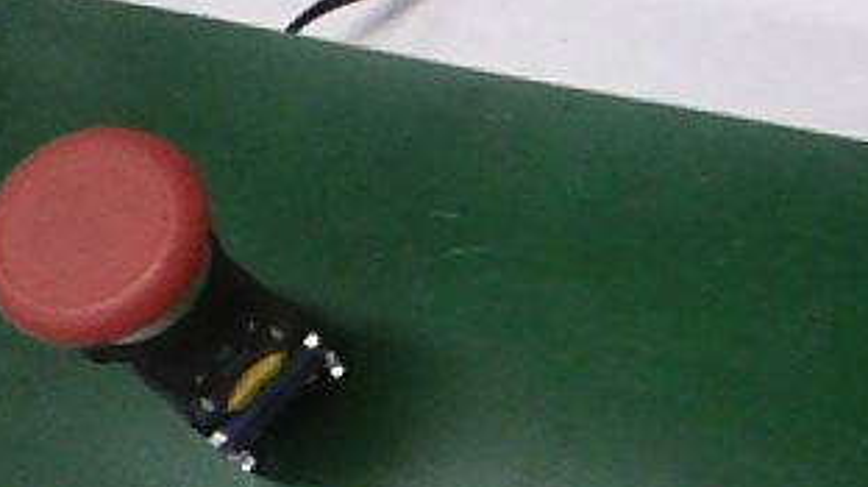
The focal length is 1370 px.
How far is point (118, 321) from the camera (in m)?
0.213
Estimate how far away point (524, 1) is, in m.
0.395
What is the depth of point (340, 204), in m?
0.302
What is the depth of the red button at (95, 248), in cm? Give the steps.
Physical size: about 3.5 cm
Opposite edges: (95, 129), (95, 343)
Size in pixels = 343 - 129 = 214 px
Distance from the camera = focal length * physical size / size in pixels = 1370 * 3.5 / 214 = 22.4 cm
